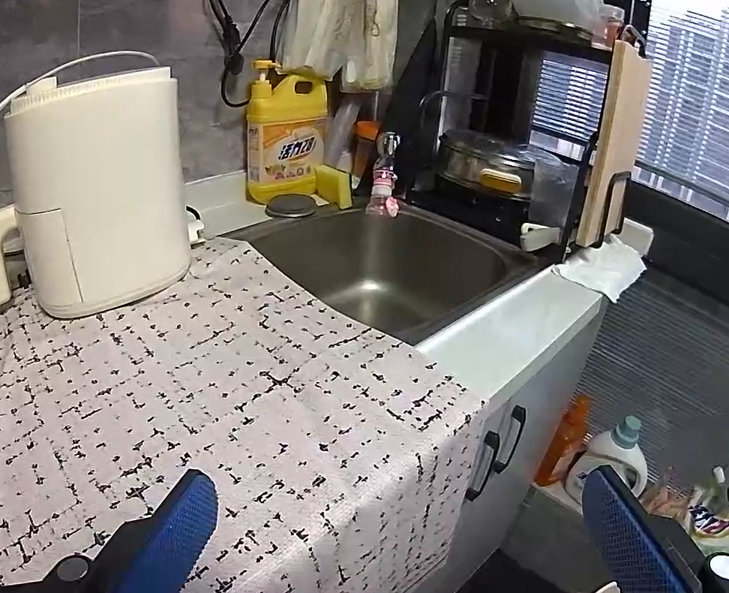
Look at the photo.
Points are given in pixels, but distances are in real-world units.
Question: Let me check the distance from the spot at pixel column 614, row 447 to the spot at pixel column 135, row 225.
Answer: approximately 91.5 cm

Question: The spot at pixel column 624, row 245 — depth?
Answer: approximately 72.8 cm

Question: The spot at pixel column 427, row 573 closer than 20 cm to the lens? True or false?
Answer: false

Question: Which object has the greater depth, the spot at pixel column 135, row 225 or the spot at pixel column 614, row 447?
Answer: the spot at pixel column 614, row 447

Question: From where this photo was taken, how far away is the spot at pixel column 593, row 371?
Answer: approximately 91.2 cm

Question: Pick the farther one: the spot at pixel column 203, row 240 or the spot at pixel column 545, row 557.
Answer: the spot at pixel column 545, row 557

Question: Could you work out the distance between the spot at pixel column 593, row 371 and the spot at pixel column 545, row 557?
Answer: approximately 51.1 cm

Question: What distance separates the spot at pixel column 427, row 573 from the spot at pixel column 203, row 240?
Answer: approximately 53.5 cm

